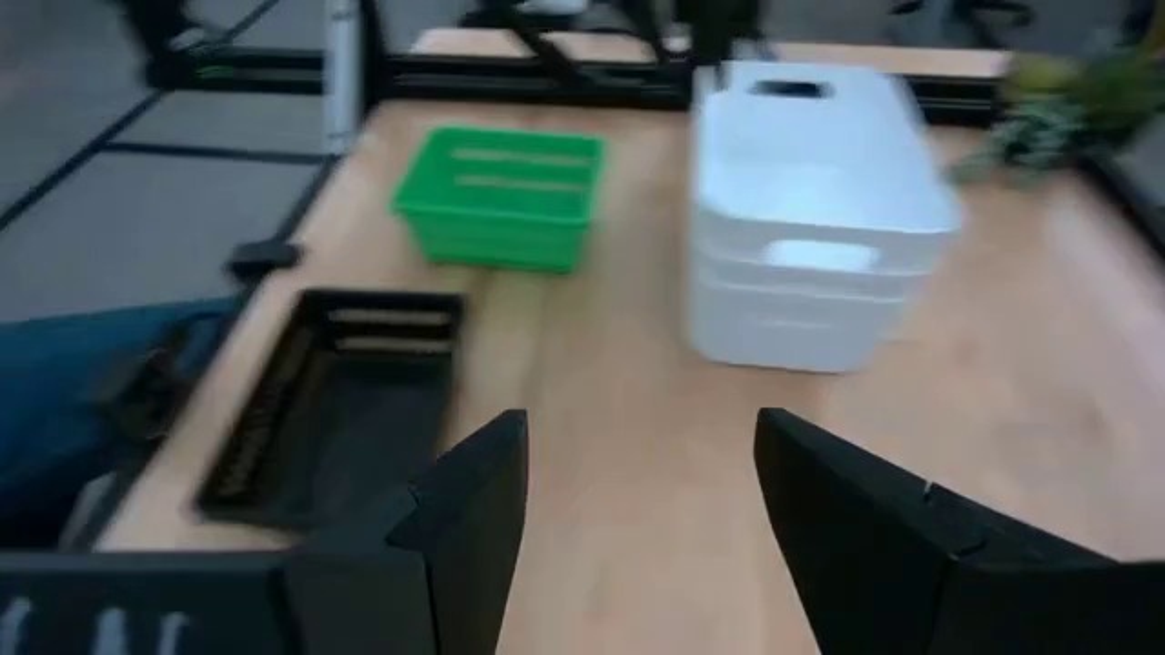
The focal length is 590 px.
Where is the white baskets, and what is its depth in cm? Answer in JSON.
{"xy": [814, 208], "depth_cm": 31.4}
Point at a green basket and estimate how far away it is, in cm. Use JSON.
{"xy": [499, 193], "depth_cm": 51.9}
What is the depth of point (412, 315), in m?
0.381
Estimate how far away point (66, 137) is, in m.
2.113
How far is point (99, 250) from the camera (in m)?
1.701
